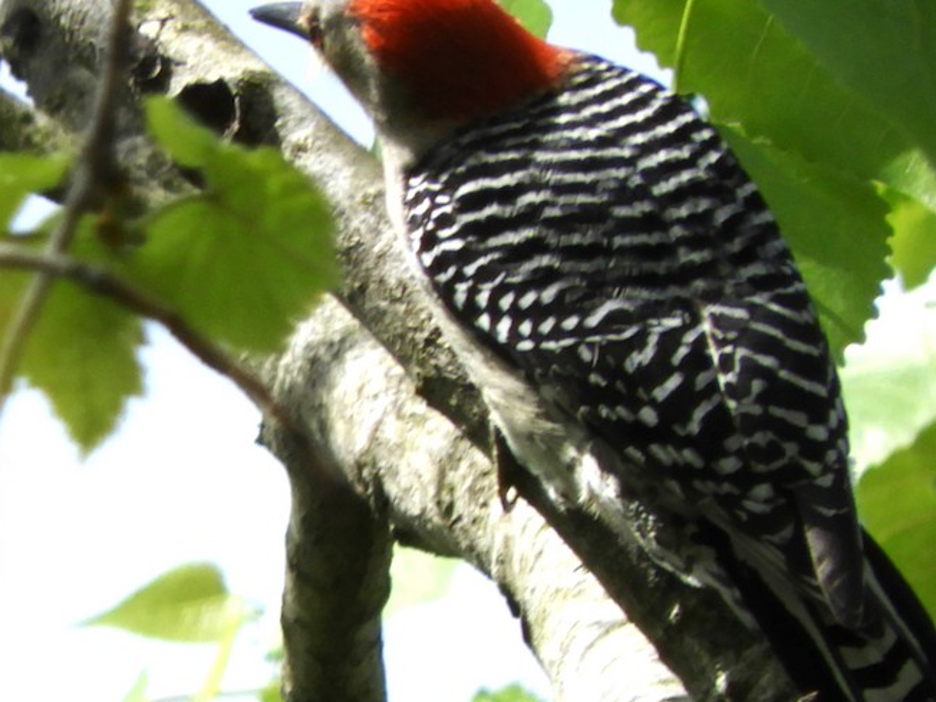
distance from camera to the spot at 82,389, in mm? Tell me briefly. About 523 mm.
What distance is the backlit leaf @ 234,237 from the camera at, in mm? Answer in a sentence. The backlit leaf @ 234,237 sits about 525 mm away.
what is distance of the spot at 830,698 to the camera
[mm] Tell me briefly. 756 mm from the camera.
